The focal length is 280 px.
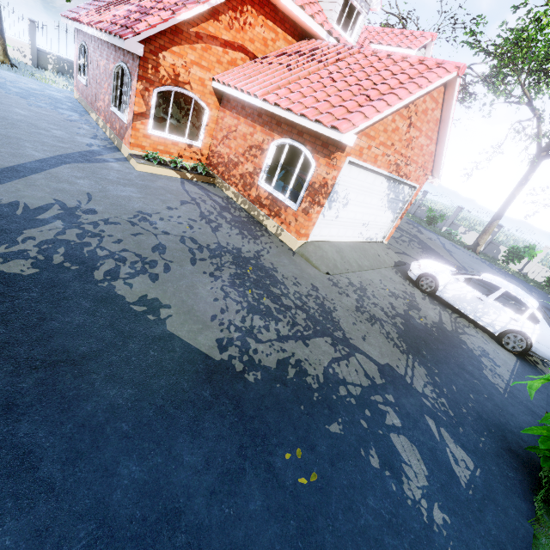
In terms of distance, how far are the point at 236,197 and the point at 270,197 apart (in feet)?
5.90

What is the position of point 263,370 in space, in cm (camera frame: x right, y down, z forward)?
(-17, 139, 399)

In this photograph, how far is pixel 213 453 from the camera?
9.32ft

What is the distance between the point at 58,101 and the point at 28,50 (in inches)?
364

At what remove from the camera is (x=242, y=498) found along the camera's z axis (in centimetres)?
261

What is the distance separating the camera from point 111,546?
206 cm

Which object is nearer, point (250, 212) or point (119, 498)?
point (119, 498)

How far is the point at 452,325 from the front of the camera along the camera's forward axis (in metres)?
7.97

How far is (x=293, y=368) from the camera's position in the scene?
4.25 metres

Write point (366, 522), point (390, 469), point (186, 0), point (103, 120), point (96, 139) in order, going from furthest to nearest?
point (103, 120) → point (96, 139) → point (186, 0) → point (390, 469) → point (366, 522)

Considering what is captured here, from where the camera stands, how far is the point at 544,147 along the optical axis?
59.6ft

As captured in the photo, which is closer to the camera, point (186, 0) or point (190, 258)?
point (190, 258)

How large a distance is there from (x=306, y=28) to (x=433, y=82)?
622cm

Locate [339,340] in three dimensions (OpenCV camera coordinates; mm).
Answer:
(1250, 1266, 5297)

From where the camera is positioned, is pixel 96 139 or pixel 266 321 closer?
pixel 266 321

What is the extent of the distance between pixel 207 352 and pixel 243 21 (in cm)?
1095

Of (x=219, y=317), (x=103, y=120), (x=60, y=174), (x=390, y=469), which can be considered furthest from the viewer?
(x=103, y=120)

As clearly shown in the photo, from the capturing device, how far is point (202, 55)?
9055 mm

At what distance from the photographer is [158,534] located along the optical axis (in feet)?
7.23

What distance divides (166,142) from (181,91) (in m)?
1.73

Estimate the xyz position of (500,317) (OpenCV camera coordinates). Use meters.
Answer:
(6.50, 1.23, 7.93)

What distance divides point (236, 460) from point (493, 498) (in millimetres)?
3521

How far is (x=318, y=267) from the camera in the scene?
776cm
